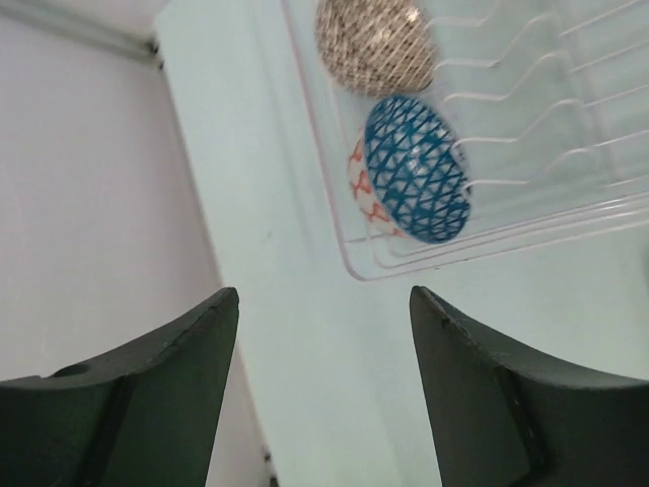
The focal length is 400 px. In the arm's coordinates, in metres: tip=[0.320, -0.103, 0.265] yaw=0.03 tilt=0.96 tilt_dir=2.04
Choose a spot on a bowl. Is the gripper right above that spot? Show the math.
Bowl: at (416, 162)
Spot straight below the gripper: (469, 250)
Error right in the picture ≈ -0.017 m
Error up in the picture ≈ 0.070 m
Picture right, in the arm's axes = (cos(yaw), sin(yaw)) = (cos(0.03), sin(0.03)) = (1.000, 0.030)
Picture up, in the arm's axes = (-sin(yaw), cos(yaw)) = (-0.030, 1.000)
Move = error right × picture right + error up × picture up = -0.017 × (1.000, 0.030) + 0.070 × (-0.030, 1.000) = (-0.019, 0.069) m
Goal = tip + move = (0.320, -0.103) + (-0.019, 0.069) = (0.301, -0.034) m
Distance to move = √((-0.019)² + 0.069²) = 0.072 m
Lined up (within 0.02 m)? 0.072 ≥ 0.02, so no
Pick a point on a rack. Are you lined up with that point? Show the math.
Rack: at (553, 68)
Spot straight below the gripper: (469, 250)
Error right in the picture ≈ 0.069 m
Error up in the picture ≈ 0.152 m
Picture right, in the arm's axes = (cos(yaw), sin(yaw)) = (cos(0.03), sin(0.03)) = (1.000, 0.030)
Picture up, in the arm's axes = (-sin(yaw), cos(yaw)) = (-0.030, 1.000)
Move = error right × picture right + error up × picture up = 0.069 × (1.000, 0.030) + 0.152 × (-0.030, 1.000) = (0.064, 0.154) m
Goal = tip + move = (0.320, -0.103) + (0.064, 0.154) = (0.384, 0.051) m
Distance to move = √(0.064² + 0.154²) = 0.167 m
Lined up (within 0.02 m)? 0.167 ≥ 0.02, so no
